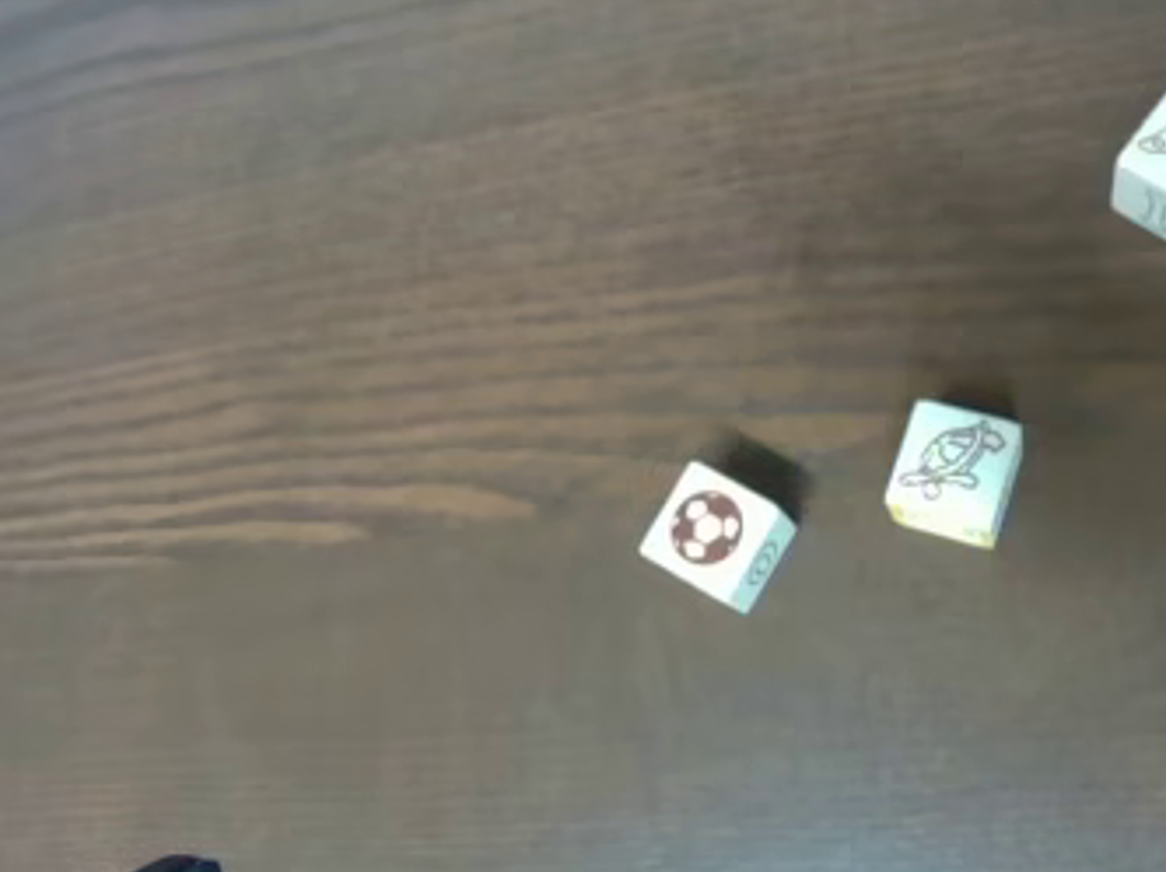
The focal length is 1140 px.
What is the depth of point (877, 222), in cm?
35.9
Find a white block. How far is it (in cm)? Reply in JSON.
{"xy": [719, 537], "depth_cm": 31.6}
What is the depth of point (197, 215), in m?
0.426
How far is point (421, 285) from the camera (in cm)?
39.5
